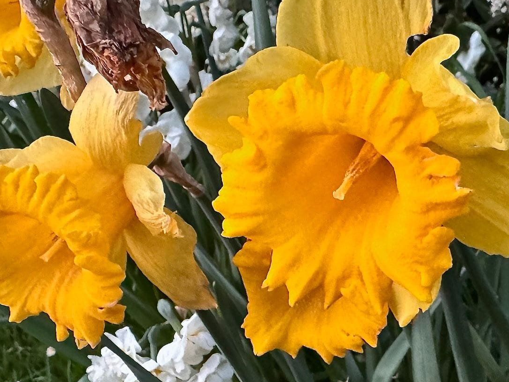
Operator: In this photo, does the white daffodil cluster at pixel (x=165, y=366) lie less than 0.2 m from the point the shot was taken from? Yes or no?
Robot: no
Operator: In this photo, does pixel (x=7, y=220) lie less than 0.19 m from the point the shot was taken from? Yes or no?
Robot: no
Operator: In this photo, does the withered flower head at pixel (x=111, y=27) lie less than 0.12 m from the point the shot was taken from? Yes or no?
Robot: no
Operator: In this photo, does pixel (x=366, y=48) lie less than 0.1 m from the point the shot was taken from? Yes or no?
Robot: no
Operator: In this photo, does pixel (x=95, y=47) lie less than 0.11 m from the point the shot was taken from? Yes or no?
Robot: no
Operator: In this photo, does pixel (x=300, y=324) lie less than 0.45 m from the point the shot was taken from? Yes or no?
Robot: yes
